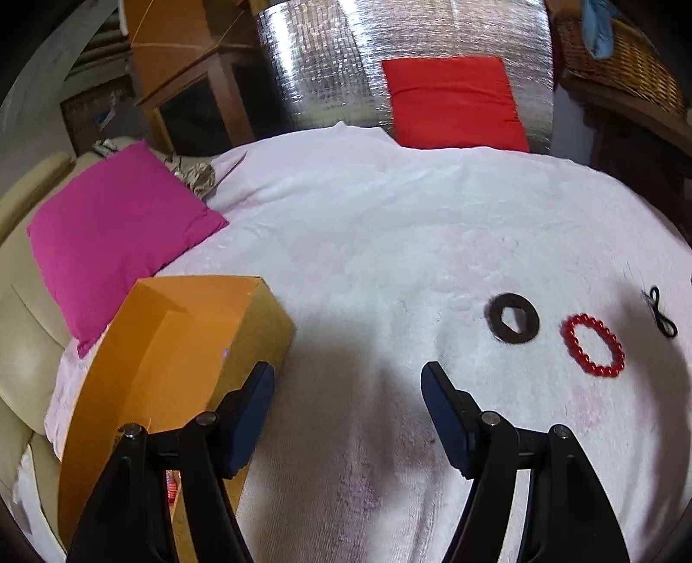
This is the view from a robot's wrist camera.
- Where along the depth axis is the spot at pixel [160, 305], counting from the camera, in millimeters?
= 268
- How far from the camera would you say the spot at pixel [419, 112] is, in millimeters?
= 595
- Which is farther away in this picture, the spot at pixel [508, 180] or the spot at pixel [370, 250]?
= spot at pixel [508, 180]
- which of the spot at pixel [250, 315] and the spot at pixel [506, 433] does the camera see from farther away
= spot at pixel [250, 315]
